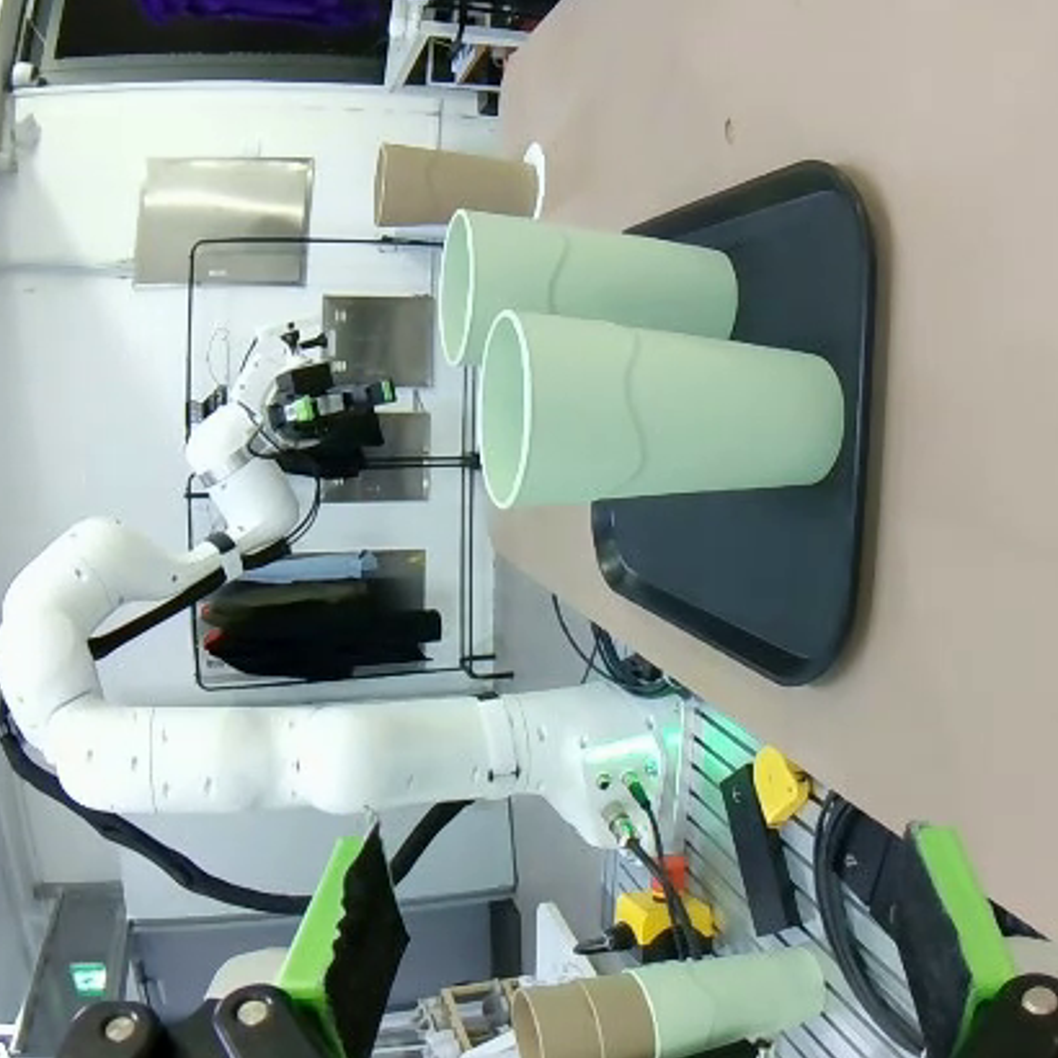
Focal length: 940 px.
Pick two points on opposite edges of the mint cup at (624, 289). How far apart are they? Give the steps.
Real size ~ 17.2 cm
Edges: (439, 289), (736, 289)
Size in pixels = 736 - 439 = 297 px
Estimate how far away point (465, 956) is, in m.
4.912
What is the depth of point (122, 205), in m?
3.502
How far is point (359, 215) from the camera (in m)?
3.866
